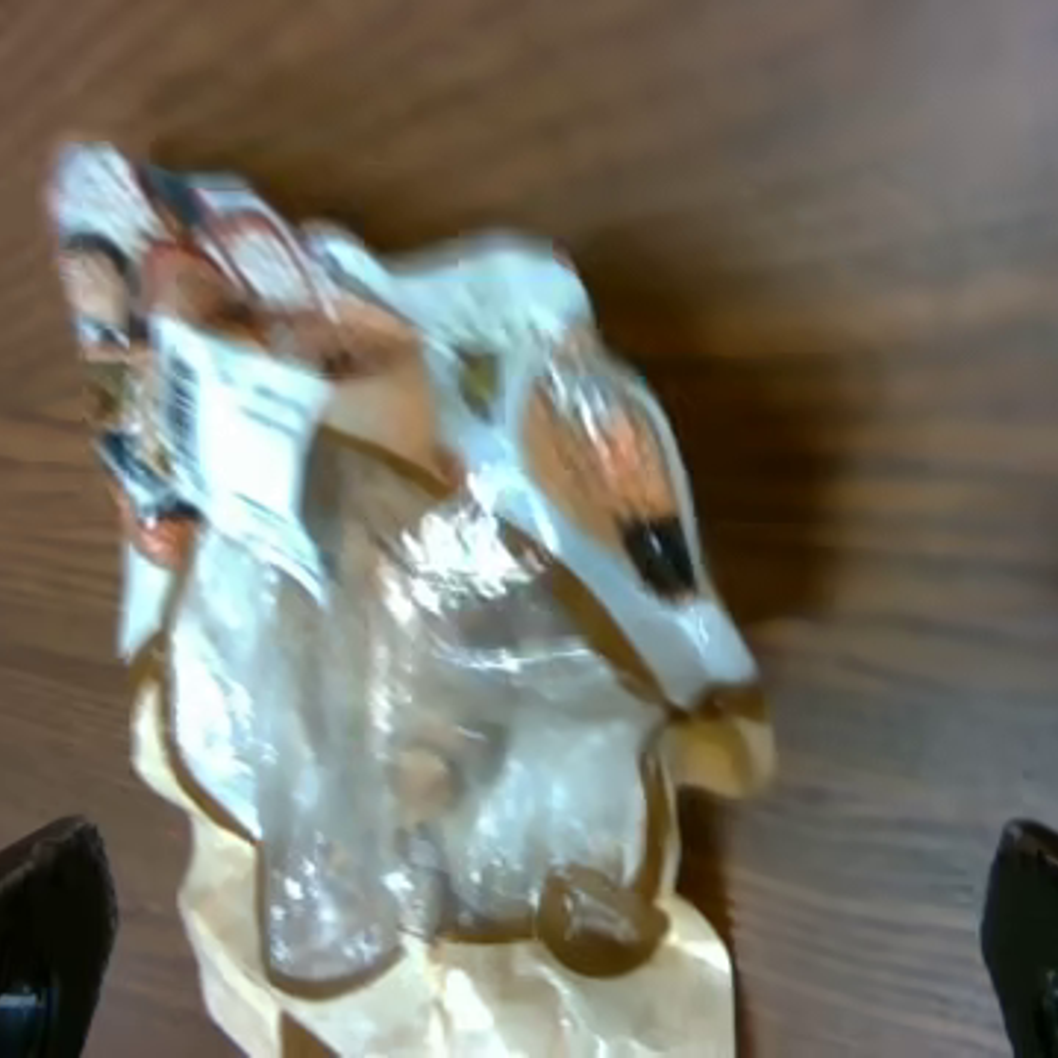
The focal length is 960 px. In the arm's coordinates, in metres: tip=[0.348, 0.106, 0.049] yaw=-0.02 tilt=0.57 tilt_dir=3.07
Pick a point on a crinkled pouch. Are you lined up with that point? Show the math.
Crinkled pouch: at (430, 645)
Spot straight below the gripper: (714, 685)
Offset right in the picture ≈ -0.039 m
Offset up in the picture ≈ -0.001 m
Picture right, in the arm's axes = (cos(yaw), sin(yaw)) = (cos(-0.02), sin(-0.02)) = (1.000, -0.020)
Picture up, in the arm's axes = (-sin(yaw), cos(yaw)) = (0.020, 1.000)
Move = offset right × picture right + offset up × picture up = -0.039 × (1.000, -0.020) + (-0.001) × (0.020, 1.000) = (-0.039, 0.000) m
Goal = tip + move = (0.348, 0.106) + (-0.039, 0.000) = (0.309, 0.106) m
Length of the move = √((-0.039)² + 0.000²) = 0.039 m
Lined up (within 0.02 m)? 0.039 ≥ 0.02, so no
